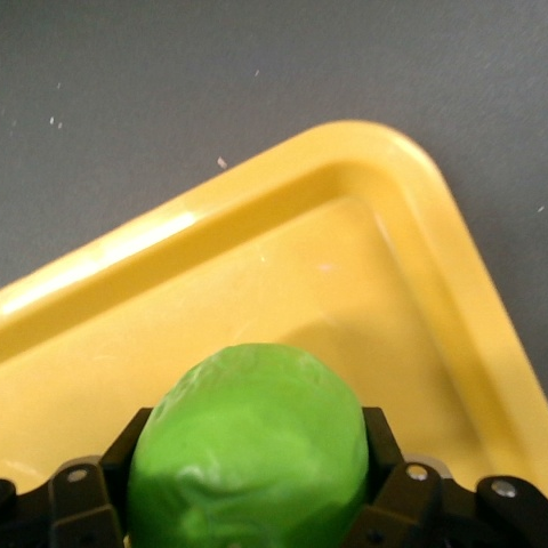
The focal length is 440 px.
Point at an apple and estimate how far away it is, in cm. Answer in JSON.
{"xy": [249, 451], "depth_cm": 9.7}
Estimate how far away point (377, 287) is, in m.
0.187
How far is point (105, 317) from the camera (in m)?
0.202
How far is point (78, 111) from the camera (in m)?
0.200
